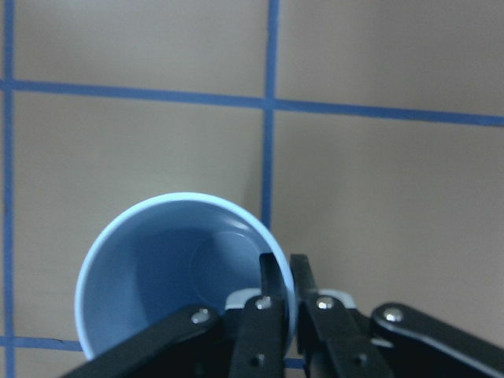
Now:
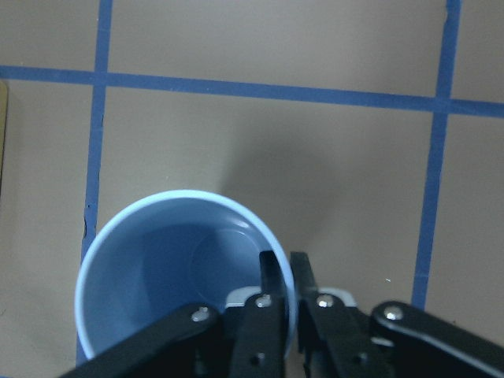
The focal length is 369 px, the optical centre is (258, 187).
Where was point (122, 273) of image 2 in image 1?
moved
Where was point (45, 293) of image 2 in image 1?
out of view
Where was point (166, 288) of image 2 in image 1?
moved
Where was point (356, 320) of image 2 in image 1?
on the gripper
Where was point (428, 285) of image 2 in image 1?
hidden
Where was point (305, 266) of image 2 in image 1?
on the gripper
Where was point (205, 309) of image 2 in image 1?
on the gripper
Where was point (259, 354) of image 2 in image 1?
on the gripper
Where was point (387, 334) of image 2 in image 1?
on the gripper
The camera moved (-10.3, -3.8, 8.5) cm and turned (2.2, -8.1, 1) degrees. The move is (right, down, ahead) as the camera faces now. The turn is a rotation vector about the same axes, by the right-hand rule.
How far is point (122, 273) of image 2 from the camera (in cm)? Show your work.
In image 1: it moved, so can't triangulate
Depth ≈ 18.3 cm
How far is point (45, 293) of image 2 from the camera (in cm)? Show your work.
In image 1: out of view, so can't triangulate
Depth ≈ 27.0 cm
